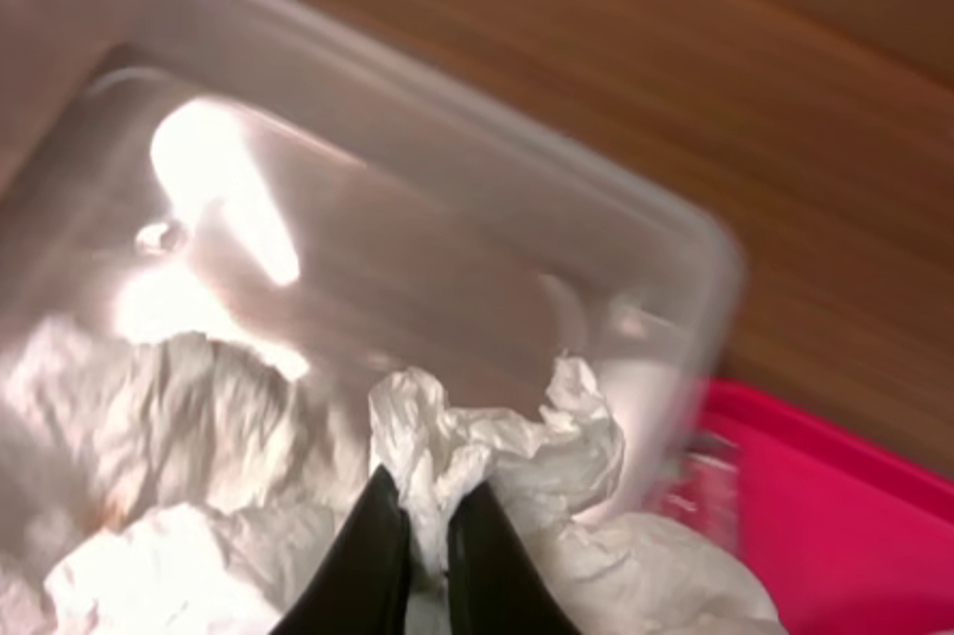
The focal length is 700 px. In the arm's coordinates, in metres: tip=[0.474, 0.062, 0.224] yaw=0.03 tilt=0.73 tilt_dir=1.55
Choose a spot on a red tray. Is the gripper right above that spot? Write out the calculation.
Red tray: pixel (886, 556)
Spot straight below the gripper: (412, 461)
Error right in the picture: about 0.218 m
Error up in the picture: about -0.041 m
Picture right, in the arm's axes = (cos(yaw), sin(yaw)) = (cos(0.03), sin(0.03)) = (1.000, 0.030)
Picture up, in the arm's axes = (-sin(yaw), cos(yaw)) = (-0.030, 1.000)
Move = error right * picture right + error up * picture up = 0.218 * (1.000, 0.030) + (-0.041) * (-0.030, 1.000) = (0.219, -0.034) m
Goal = tip + move = (0.474, 0.062) + (0.219, -0.034) = (0.693, 0.028) m
Distance to move = sqrt(0.219^2 + (-0.034)^2) = 0.222 m
Lined up (within 0.02 m)? 0.222 >= 0.02, so no
